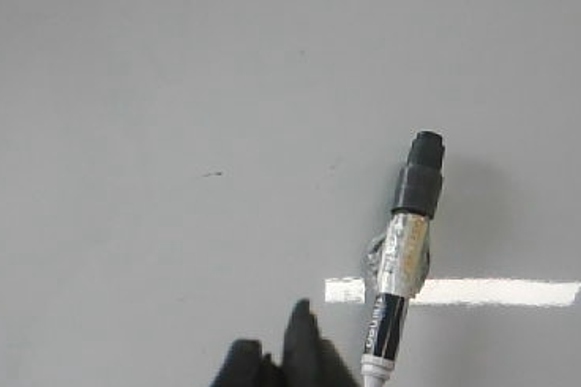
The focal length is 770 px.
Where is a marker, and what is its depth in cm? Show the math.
Location: (419, 185)
Edges: (379, 263), (424, 271)
Span in the image = √((424 − 379)² + (271 − 263)²) = 46 px
Physical span ≈ 2.1 cm
Distance from the camera = focal length × physical span / span in the image = 770 × 2.1 / 46 = 35.2 cm
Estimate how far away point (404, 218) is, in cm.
35.0
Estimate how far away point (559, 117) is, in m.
0.385
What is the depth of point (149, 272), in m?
0.369
